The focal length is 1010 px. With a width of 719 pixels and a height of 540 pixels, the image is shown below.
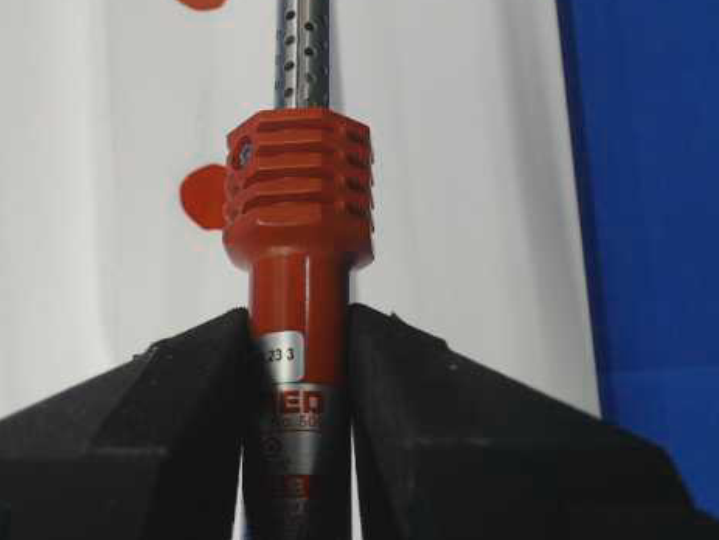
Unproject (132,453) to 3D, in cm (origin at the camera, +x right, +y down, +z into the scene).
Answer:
(-1.8, 1.5, 8.1)

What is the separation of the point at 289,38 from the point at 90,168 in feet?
0.465

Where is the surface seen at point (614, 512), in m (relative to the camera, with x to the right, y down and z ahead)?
(0.019, 0.019, 0.078)

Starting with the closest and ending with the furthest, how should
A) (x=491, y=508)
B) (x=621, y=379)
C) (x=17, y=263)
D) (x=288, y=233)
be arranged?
1. (x=491, y=508)
2. (x=288, y=233)
3. (x=17, y=263)
4. (x=621, y=379)

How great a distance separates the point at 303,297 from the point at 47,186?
0.158m

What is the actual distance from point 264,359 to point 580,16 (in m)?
0.224

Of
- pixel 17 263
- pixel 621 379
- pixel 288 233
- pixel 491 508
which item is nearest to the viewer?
pixel 491 508

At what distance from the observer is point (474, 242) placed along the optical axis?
310 mm

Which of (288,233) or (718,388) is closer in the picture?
(288,233)

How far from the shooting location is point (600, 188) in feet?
1.076

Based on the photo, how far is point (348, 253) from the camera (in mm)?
155

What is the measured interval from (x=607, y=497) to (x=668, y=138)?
0.273 meters

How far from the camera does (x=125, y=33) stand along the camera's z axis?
0.934 ft

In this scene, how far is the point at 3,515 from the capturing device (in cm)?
7.3

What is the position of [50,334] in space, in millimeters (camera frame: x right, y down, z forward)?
(-87, 18, 279)

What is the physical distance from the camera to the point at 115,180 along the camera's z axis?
28.3 centimetres

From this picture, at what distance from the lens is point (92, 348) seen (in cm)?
28.1

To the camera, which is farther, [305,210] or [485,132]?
[485,132]

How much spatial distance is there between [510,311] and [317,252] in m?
0.166

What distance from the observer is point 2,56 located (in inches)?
11.25

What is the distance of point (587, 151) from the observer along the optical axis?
12.93 inches

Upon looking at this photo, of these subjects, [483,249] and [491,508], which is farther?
[483,249]

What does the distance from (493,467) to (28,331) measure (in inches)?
8.68
